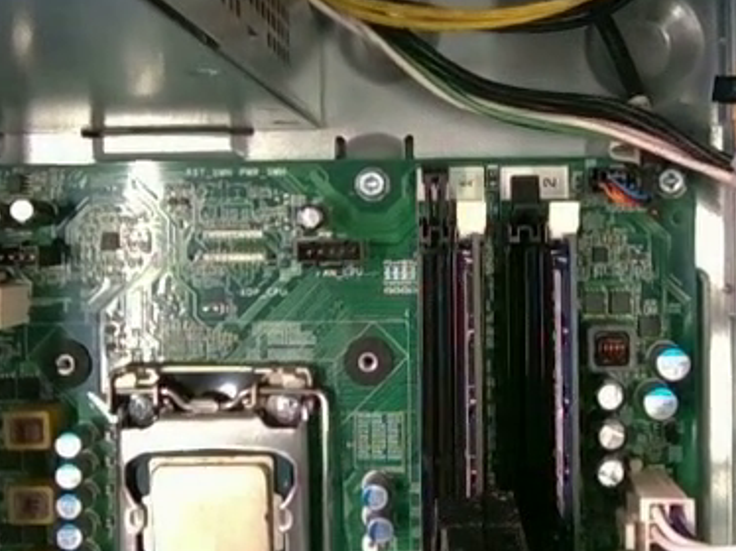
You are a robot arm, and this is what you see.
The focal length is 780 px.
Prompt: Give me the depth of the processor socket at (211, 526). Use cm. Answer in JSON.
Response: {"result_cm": 19.3}

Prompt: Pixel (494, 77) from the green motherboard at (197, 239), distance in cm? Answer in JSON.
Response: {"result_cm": 8.3}

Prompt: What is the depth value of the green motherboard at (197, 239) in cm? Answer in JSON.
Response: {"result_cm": 19.5}

